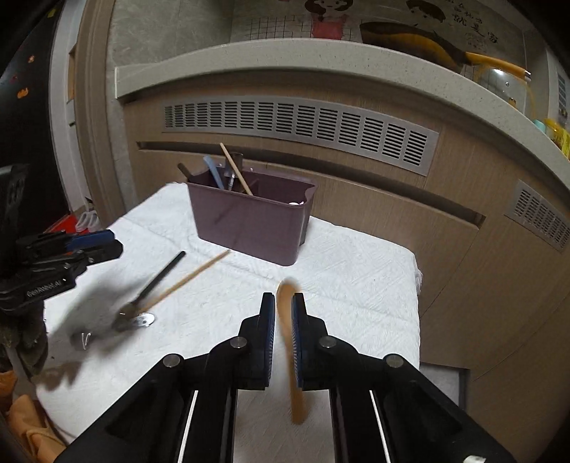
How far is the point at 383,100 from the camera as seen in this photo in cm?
26.2

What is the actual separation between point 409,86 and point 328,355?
0.341m

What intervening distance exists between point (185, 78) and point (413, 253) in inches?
23.79

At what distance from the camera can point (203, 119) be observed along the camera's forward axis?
393mm

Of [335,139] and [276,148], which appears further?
[276,148]

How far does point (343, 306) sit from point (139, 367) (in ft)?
0.871

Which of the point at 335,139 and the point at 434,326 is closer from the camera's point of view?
the point at 335,139

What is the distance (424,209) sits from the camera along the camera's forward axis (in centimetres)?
32.8

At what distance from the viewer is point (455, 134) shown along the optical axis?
0.775ft

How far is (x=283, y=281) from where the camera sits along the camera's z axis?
0.985 ft

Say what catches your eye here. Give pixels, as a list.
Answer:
- wooden spoon (285, 296)

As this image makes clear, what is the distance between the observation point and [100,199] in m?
0.520

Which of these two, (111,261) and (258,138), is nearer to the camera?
(111,261)

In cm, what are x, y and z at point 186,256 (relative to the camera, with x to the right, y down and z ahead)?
(-15.4, 2.3, 32.4)

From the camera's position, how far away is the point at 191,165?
0.476m

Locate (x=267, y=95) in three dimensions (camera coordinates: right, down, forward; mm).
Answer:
(-28, -258, 324)

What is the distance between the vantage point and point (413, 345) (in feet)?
0.730

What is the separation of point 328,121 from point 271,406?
1.297 feet
